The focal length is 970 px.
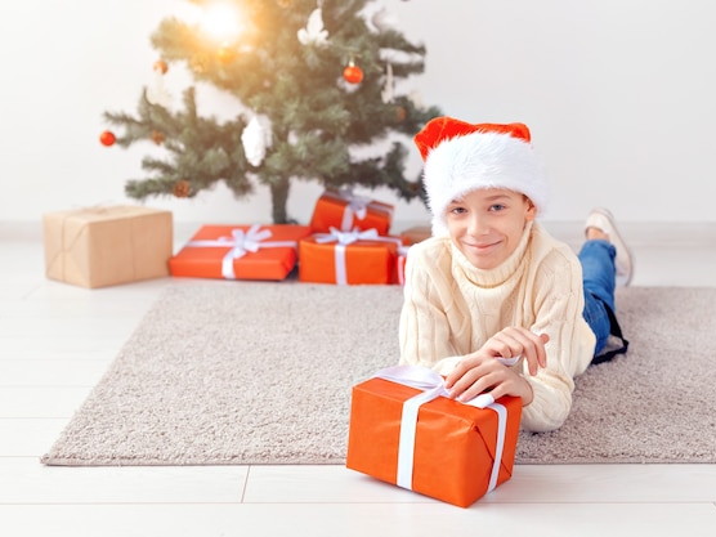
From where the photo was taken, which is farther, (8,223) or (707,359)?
(8,223)

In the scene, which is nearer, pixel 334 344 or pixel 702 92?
pixel 334 344

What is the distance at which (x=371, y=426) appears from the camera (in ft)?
4.63

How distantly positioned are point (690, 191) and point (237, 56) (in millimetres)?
1668

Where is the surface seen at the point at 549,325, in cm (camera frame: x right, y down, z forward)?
(31, 9, 159)

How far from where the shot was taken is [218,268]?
280 cm

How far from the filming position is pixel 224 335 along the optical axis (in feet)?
7.30

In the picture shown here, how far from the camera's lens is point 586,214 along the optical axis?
339 centimetres

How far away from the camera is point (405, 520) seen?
1337 mm

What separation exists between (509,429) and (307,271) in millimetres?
1461

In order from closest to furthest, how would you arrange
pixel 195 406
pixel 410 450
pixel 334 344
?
pixel 410 450, pixel 195 406, pixel 334 344

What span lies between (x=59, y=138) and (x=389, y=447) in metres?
2.36

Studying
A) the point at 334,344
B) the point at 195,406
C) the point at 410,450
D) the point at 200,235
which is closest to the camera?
the point at 410,450

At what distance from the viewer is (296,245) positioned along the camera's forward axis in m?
2.88

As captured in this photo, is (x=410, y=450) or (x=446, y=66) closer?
(x=410, y=450)

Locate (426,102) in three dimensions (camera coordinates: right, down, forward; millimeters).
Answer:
(237, -570, 3317)

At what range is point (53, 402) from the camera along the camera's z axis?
1811mm

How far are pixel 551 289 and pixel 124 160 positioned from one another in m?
2.14

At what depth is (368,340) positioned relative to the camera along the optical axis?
220cm

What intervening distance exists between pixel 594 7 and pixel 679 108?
46 cm

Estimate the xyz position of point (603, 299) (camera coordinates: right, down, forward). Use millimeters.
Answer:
(542, 68, 2132)

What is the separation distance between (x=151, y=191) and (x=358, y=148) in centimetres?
75

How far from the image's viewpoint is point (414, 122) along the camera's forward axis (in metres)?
2.91
